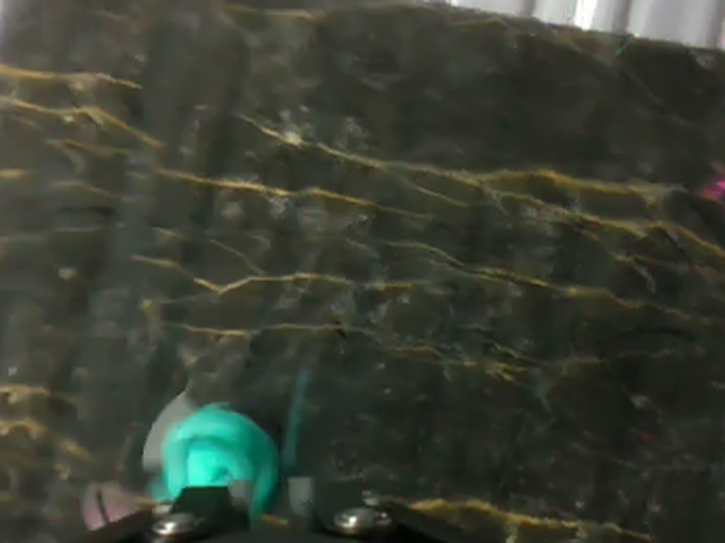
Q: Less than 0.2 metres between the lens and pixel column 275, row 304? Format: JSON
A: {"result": false}
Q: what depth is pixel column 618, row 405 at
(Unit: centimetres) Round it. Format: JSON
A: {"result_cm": 35}
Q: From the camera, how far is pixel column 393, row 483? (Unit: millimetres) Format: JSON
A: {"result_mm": 361}
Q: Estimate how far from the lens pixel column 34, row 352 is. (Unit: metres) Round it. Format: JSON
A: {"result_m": 0.37}
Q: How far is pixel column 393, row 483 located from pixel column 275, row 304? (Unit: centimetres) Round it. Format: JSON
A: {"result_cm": 8}
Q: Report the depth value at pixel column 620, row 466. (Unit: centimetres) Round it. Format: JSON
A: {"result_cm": 35}
